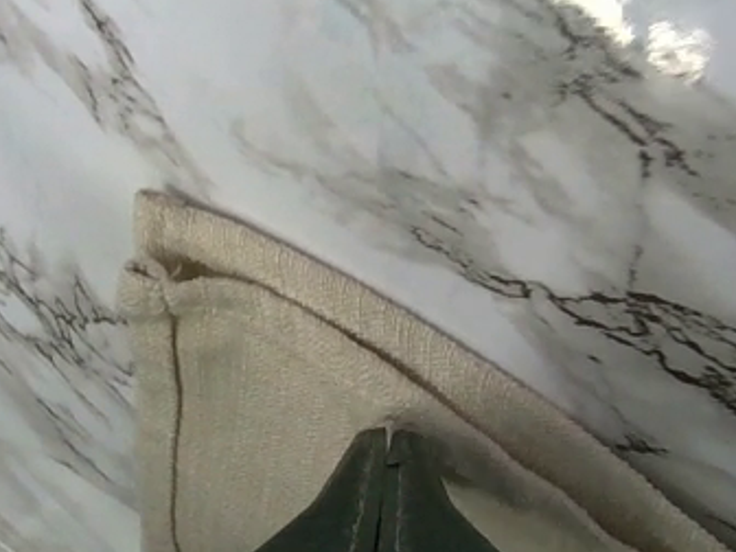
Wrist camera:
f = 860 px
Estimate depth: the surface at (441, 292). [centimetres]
13.8 centimetres

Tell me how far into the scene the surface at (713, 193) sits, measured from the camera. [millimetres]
105 millimetres

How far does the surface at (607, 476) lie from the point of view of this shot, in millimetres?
132 millimetres

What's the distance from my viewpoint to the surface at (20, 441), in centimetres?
26.0 centimetres

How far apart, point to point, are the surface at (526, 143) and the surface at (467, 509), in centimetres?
7.1 centimetres

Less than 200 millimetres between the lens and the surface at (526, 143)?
yes

